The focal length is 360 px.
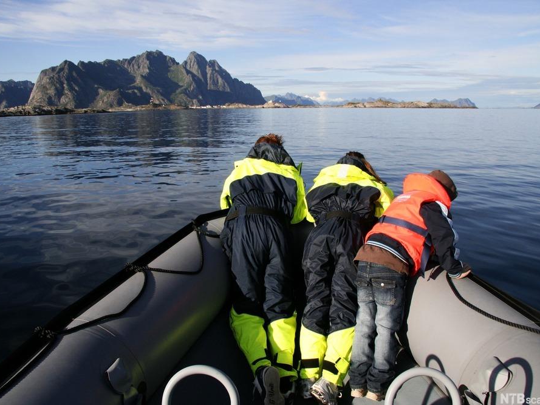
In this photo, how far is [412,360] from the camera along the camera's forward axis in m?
2.94

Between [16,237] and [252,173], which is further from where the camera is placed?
[16,237]

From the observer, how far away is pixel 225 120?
47757 mm

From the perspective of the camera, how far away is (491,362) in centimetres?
208

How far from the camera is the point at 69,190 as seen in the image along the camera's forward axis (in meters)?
9.01

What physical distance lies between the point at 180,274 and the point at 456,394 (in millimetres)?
2024

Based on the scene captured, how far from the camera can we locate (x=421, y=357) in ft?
8.75

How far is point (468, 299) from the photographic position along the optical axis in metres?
2.52

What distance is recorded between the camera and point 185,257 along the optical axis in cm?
306

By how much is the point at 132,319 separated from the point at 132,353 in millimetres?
217

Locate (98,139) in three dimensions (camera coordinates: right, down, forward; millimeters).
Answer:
(-10829, -3941, 22354)

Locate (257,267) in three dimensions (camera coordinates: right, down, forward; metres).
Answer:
(-0.10, 0.51, 2.85)

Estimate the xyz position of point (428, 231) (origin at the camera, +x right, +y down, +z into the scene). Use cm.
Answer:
(106, 19, 245)

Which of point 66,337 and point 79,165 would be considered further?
point 79,165

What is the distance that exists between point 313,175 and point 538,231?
621 cm

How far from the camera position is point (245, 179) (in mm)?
3104

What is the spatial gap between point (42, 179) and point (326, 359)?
10623 millimetres

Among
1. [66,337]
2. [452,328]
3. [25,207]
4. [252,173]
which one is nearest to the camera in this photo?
[66,337]

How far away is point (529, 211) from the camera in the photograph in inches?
311

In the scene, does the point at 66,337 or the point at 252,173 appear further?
the point at 252,173

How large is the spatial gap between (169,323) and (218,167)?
10.5 metres

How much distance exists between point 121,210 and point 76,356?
19.6 ft

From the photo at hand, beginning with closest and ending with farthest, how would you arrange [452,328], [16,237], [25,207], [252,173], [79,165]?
[452,328] < [252,173] < [16,237] < [25,207] < [79,165]
